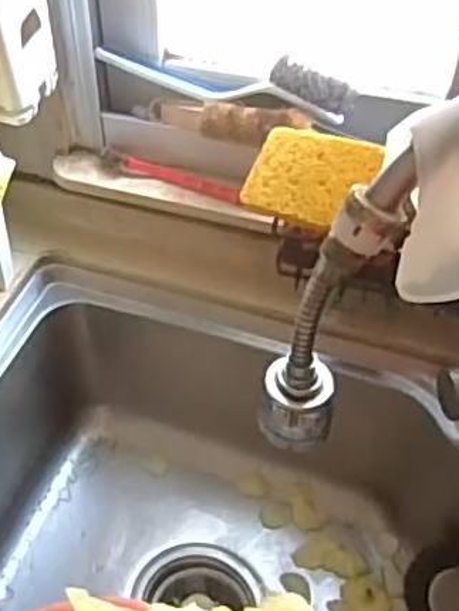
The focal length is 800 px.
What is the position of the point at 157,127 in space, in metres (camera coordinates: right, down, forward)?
(-0.075, -0.182, 0.804)

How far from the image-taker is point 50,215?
0.852 meters

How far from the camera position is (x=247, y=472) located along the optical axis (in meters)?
0.978

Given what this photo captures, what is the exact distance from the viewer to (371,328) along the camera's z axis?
0.794 m

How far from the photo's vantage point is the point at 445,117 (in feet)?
1.375

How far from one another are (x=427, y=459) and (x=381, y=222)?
1.566 feet

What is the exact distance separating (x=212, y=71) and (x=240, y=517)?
489 mm

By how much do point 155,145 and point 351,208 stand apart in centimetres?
40.6

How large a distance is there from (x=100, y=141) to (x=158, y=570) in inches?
18.39

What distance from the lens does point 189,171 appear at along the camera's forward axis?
0.795 m

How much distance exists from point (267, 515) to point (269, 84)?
474 millimetres

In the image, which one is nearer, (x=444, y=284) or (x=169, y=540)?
(x=444, y=284)

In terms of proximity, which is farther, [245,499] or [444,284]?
[245,499]

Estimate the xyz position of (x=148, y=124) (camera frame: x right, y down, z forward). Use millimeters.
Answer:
(-83, -185, 802)

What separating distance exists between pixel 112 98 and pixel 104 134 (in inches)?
2.06

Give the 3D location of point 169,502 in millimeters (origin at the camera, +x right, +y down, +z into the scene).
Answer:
(-71, 225, 931)

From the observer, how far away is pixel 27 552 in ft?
2.866

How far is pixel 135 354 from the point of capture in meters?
0.975

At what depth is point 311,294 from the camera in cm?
47.9

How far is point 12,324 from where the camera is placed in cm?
82.0
